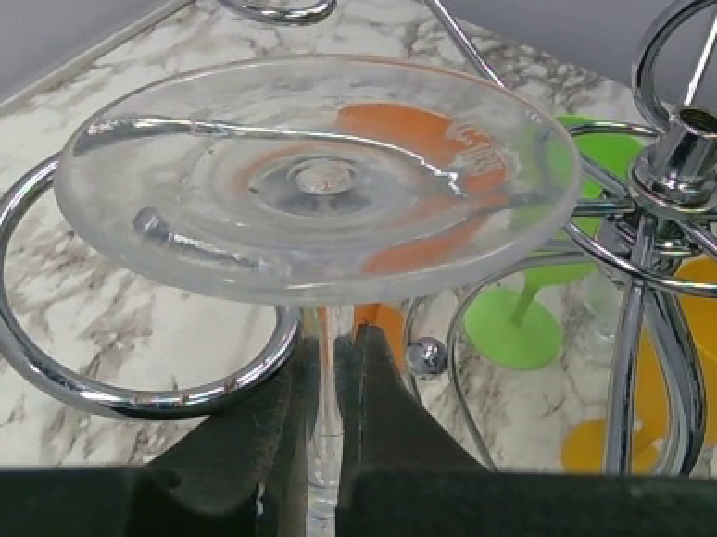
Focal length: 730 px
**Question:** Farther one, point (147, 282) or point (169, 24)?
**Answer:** point (169, 24)

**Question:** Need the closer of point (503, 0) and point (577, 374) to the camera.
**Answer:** point (577, 374)

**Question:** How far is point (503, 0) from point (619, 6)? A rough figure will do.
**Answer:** 14 cm

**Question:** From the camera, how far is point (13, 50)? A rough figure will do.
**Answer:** 63 cm

